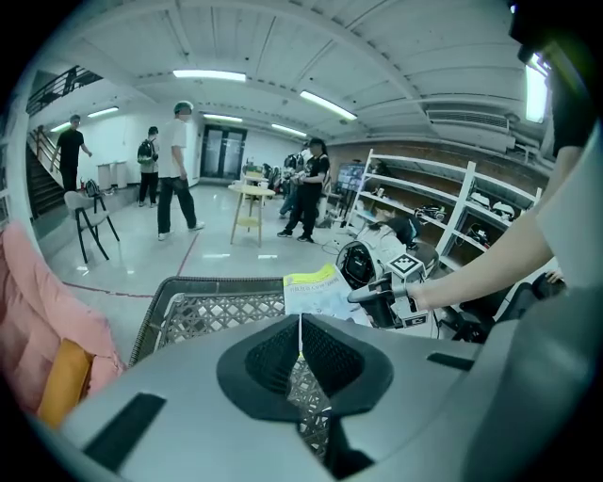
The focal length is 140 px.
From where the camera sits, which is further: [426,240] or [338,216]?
[338,216]

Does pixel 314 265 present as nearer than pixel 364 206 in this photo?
Yes

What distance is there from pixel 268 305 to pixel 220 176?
21.665 ft

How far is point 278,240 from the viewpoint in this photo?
2.279 meters

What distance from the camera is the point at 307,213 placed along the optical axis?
89.79 inches

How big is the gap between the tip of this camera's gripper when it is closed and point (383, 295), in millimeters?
278

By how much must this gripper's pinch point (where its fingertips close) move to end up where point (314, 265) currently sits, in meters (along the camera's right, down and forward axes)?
(0.180, 0.255, 1.773)

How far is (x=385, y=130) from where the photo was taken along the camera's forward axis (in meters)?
2.798

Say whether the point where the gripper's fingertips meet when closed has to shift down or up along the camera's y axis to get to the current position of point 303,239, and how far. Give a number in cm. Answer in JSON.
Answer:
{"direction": "up", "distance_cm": 11.3}

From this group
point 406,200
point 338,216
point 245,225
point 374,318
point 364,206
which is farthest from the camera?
point 338,216

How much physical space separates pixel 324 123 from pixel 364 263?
4924 mm

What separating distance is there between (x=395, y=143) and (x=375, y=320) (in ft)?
13.617

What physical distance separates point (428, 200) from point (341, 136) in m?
3.817

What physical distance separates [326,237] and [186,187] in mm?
2539

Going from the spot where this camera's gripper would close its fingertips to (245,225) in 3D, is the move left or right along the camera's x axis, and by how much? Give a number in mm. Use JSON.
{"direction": "left", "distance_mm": 744}

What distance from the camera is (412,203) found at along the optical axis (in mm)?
2400

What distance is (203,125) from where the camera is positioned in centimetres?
424.1

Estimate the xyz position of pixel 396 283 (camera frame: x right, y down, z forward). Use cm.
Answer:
(21.3, 9.1, 27.6)

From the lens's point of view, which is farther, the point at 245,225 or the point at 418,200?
the point at 418,200

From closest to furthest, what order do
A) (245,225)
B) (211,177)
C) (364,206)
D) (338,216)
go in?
(245,225), (364,206), (338,216), (211,177)

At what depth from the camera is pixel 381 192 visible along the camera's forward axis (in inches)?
100.92

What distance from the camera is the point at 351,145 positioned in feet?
12.897

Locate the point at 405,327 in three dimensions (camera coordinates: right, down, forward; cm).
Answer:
(22.4, 17.9, 23.7)

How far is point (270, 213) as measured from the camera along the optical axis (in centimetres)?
348.6

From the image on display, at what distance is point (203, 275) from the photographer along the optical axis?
4.068 ft

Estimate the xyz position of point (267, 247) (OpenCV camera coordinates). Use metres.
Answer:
(-0.471, 0.060, 2.010)

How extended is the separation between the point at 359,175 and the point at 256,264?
3.196 metres
